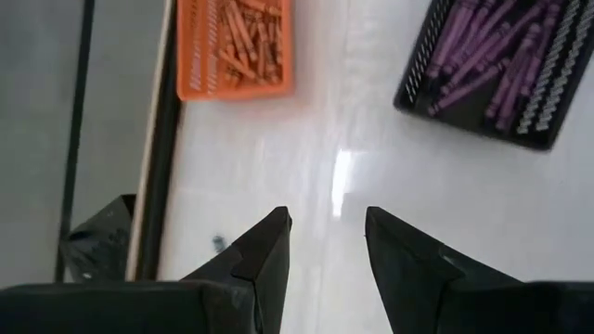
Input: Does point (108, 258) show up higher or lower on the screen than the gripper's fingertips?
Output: Lower.
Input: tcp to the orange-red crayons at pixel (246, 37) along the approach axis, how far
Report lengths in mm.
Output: 255 millimetres.
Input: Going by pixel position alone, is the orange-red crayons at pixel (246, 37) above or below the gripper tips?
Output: Above.
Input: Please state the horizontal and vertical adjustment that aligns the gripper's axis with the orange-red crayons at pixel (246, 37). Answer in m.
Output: Left by 0.069 metres, up by 0.079 metres.
